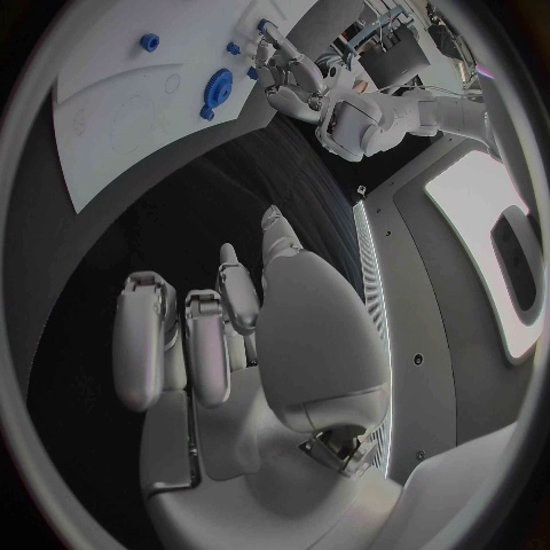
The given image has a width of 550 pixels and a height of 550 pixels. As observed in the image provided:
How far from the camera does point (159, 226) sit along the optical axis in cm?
38.5

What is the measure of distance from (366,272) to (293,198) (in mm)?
1395

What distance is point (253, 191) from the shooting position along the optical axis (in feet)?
2.449

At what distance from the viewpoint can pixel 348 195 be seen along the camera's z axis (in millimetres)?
2654

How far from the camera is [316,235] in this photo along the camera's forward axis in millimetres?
1123

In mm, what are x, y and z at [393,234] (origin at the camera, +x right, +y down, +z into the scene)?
(1659, -443, 1665)

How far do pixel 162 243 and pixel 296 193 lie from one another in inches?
38.48

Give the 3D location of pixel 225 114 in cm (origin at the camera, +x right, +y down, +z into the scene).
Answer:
(-10.1, -28.9, 26.4)

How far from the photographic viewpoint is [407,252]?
137.6cm

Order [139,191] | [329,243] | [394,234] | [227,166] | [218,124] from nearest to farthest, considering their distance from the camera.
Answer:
[139,191]
[218,124]
[227,166]
[329,243]
[394,234]

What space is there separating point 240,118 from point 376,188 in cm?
320.5

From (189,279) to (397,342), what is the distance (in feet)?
5.272

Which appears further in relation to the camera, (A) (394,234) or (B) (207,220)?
(A) (394,234)

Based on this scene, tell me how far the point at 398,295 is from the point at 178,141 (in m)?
1.867

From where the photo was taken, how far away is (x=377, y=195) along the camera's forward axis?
7.640ft

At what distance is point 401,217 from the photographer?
1.654 m

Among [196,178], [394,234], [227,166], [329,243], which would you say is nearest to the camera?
[196,178]

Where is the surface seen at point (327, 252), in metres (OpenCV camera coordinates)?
(0.448, -0.144, 1.166)

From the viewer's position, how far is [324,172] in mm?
2095

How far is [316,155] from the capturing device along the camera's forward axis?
7.171ft

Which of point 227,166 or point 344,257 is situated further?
point 344,257

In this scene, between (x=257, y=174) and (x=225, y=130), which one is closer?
(x=225, y=130)

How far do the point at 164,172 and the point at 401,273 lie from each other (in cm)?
199.8
